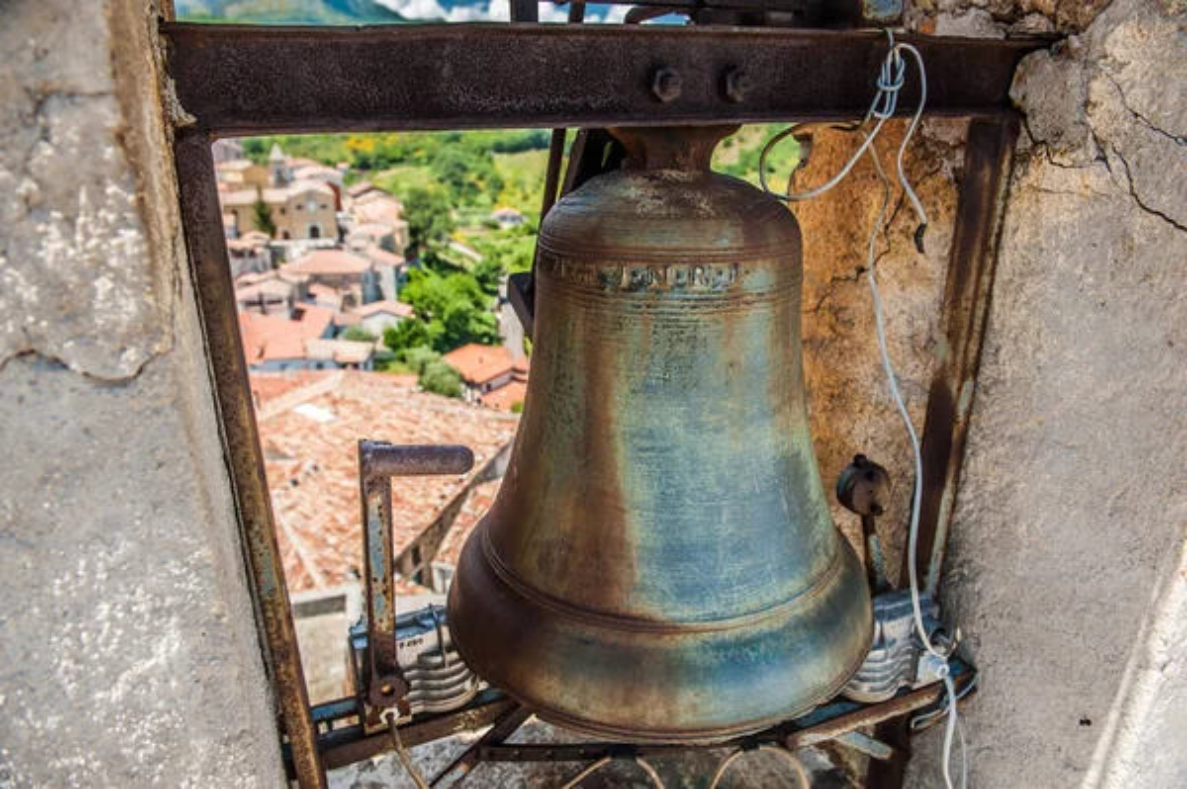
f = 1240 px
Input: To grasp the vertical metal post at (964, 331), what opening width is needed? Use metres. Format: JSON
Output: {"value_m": 0.05}
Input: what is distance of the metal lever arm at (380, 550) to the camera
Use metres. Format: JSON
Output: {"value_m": 1.27}
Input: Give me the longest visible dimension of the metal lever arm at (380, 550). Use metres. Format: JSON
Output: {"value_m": 0.26}
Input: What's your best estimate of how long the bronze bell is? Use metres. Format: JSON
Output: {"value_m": 0.59}
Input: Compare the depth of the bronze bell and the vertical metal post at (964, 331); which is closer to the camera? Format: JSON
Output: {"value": "bronze bell"}
